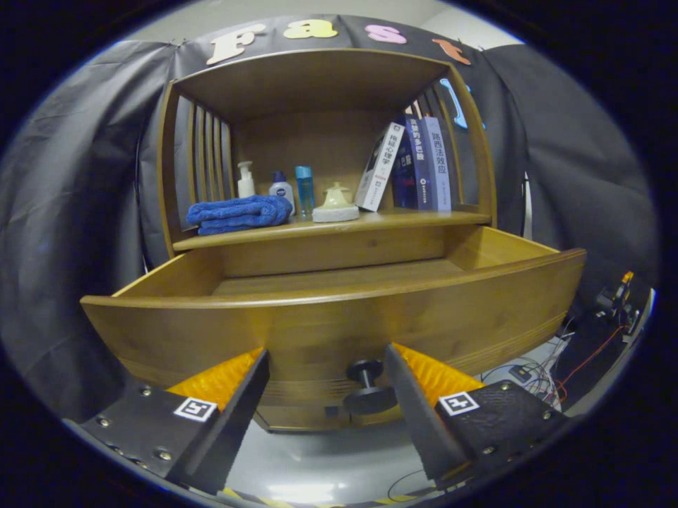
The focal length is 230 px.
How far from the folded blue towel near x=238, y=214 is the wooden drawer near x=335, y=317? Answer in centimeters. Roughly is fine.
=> roughly 30 cm
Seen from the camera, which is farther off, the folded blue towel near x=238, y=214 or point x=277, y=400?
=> The folded blue towel near x=238, y=214 lies farther out.
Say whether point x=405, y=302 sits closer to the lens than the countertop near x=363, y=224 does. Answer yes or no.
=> Yes.
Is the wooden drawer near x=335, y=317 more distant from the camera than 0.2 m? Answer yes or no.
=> No.
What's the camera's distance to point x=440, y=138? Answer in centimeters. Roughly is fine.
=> That's 42 cm.
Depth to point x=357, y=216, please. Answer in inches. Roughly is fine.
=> The depth is 14 in.
